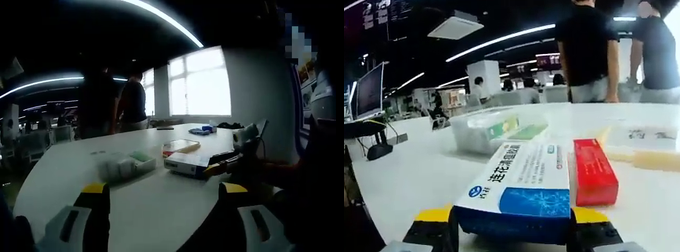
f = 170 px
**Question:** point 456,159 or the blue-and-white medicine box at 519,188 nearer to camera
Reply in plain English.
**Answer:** Of point 456,159 and the blue-and-white medicine box at 519,188, the camera is closer to the blue-and-white medicine box at 519,188.

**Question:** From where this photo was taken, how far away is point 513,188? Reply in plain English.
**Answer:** The camera is separated from point 513,188 by 11.5 cm.

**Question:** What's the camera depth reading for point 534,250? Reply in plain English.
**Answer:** The depth of point 534,250 is 9.9 cm.

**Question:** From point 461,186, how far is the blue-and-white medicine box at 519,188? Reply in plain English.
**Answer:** The blue-and-white medicine box at 519,188 lies at a distance from point 461,186 of about 12.5 cm.

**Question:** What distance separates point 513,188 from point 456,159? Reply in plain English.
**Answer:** Taking depth into account, point 513,188 and point 456,159 are 22.7 cm apart.

